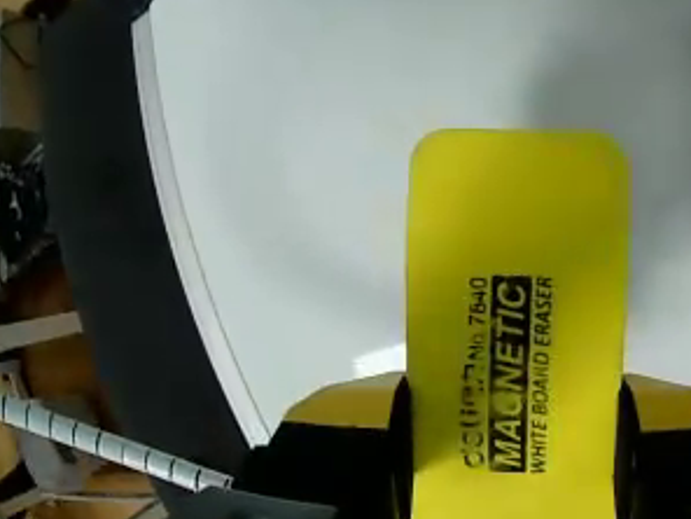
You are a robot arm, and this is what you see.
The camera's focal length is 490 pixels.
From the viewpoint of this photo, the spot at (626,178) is 0.08 m away.
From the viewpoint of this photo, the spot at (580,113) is 0.18 m away.
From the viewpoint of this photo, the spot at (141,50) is 0.27 m away.
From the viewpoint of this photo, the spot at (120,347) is 0.31 m away.
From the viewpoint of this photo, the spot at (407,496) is 0.09 m away.
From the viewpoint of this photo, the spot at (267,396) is 0.26 m away.
